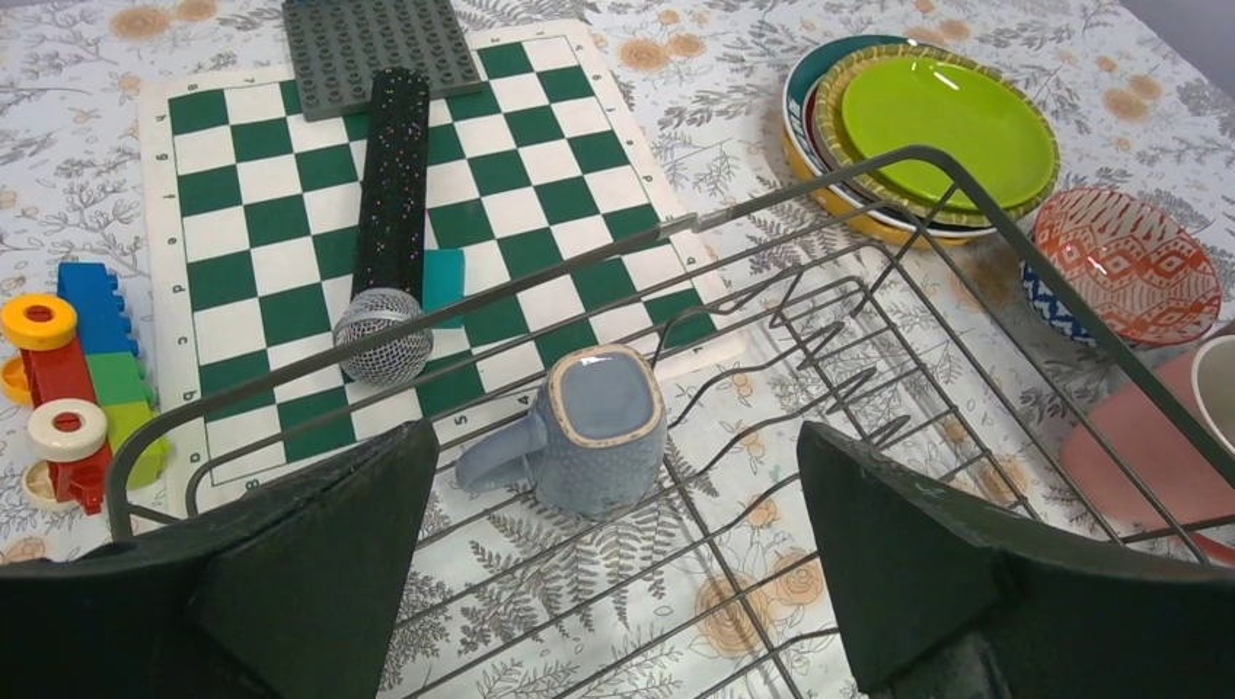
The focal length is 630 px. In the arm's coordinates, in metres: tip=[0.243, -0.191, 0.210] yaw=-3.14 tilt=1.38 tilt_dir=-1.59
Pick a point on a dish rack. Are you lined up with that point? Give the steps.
Dish rack: at (759, 204)
Going straight down, the gripper lands at: (573, 577)
Error right in the picture ≈ 0.082 m
Error up in the picture ≈ 0.163 m
Picture right, in the arm's axes = (cos(yaw), sin(yaw)) = (cos(-3.14), sin(-3.14)) = (-1.000, -0.002)
Picture up, in the arm's axes = (-sin(yaw), cos(yaw)) = (0.002, -1.000)
Move = error right × picture right + error up × picture up = 0.082 × (-1.000, -0.002) + 0.163 × (0.002, -1.000) = (-0.082, -0.163) m
New position = tip + move = (0.243, -0.191) + (-0.082, -0.163) = (0.161, -0.354) m
Length of the move = √((-0.082)² + (-0.163)²) = 0.182 m
Lined up (within 0.02 m)? 0.182 ≥ 0.02, so no
